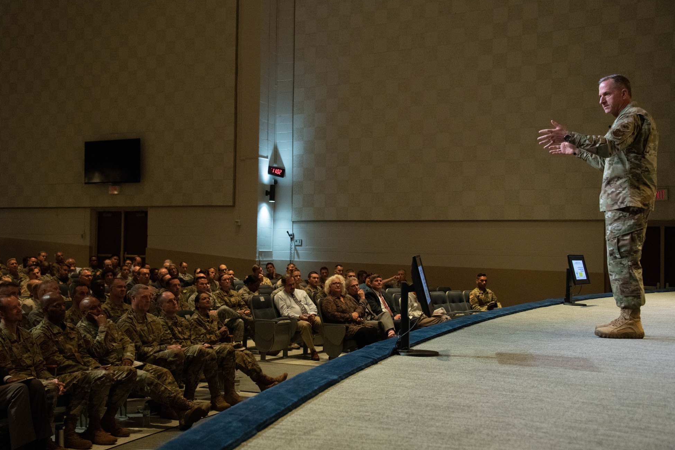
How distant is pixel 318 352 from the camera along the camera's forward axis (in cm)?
809

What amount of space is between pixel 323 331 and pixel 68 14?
545 inches

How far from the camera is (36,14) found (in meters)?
16.5

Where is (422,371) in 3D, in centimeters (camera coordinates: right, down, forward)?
(40, 68, 271)

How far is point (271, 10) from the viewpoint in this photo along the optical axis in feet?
45.9

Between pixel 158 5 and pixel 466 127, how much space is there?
8575 mm

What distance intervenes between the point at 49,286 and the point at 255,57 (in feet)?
31.4

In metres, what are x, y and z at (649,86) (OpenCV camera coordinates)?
(5.95, -2.64, 11.15)

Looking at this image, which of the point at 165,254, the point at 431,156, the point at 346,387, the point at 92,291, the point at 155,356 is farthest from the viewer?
the point at 165,254

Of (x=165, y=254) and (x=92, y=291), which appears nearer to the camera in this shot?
(x=92, y=291)

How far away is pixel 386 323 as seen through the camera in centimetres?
676

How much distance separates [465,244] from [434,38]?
14.8 feet

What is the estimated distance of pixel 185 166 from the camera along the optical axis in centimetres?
1457

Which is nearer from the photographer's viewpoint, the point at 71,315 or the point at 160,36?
the point at 71,315

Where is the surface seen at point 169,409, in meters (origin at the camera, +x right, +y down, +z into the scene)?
(-1.41, 1.54, 4.87)

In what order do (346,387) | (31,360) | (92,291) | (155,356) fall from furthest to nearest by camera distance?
(92,291) > (155,356) > (31,360) > (346,387)

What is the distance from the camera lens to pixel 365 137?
1319 centimetres

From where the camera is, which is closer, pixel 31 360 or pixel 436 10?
pixel 31 360

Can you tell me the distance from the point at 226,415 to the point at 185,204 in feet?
42.9

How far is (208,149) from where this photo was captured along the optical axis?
14.3m

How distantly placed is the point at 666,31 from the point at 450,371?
36.3 ft

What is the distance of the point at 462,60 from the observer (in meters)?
12.4

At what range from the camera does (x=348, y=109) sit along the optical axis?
13.4m
